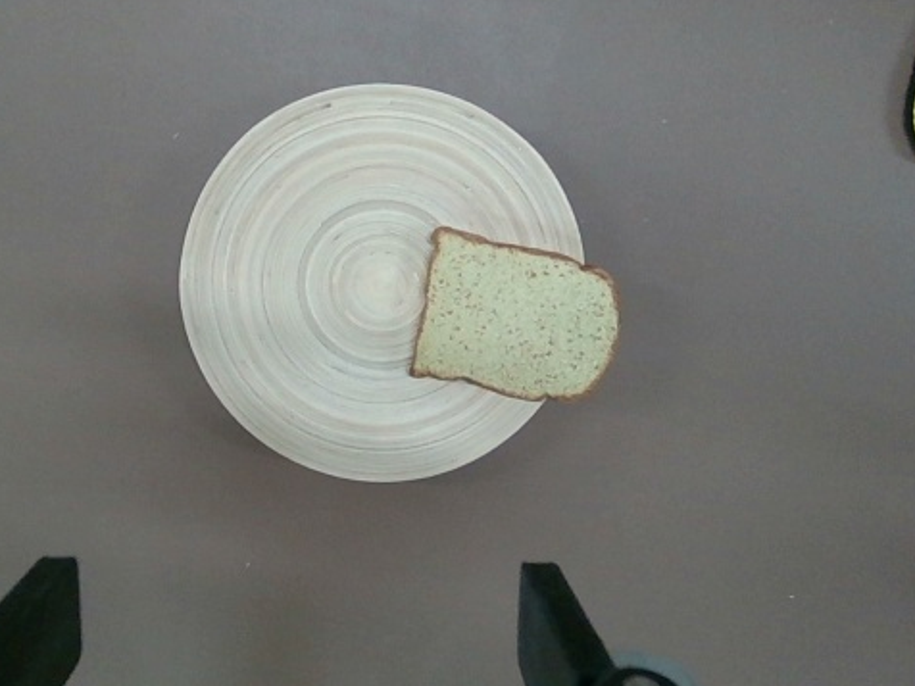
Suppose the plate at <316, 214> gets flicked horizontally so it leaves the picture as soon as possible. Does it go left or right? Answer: left
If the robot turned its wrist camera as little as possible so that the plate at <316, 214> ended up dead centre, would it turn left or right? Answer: left
